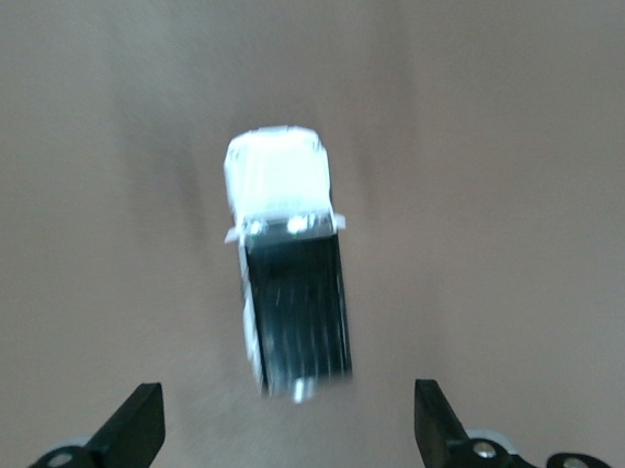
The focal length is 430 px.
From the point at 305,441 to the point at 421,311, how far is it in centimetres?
10.1

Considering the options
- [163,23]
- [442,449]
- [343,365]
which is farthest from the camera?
[163,23]

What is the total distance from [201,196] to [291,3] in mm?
113

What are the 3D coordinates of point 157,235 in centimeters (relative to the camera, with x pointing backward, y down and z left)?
(-22.3, 0.1, 8.1)

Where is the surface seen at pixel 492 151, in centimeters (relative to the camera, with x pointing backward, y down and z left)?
(-24.7, -4.8, -10.6)

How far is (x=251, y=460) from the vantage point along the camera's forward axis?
24.2 centimetres

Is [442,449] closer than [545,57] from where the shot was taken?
Yes

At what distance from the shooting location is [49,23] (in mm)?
206

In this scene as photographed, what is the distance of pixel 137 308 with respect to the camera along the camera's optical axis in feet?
0.739

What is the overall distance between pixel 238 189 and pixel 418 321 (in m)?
0.132

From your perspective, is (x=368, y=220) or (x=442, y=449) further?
(x=368, y=220)

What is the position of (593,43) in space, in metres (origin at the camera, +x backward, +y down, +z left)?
(-0.250, -0.115, -0.169)

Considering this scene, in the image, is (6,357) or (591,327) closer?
(6,357)

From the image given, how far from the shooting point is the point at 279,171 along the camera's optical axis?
19.1cm

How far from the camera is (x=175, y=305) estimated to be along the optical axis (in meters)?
0.228

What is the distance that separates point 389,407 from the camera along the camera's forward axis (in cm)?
25.2

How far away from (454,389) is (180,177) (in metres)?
0.202

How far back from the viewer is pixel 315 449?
247 millimetres

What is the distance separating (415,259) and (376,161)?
0.198 ft

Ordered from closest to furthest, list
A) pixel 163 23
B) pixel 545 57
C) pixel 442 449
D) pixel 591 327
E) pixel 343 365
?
pixel 442 449 < pixel 343 365 < pixel 163 23 < pixel 545 57 < pixel 591 327

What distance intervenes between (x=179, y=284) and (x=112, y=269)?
0.035 m

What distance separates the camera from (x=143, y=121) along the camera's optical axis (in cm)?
21.7

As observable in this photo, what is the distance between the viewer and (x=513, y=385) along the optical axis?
263 mm
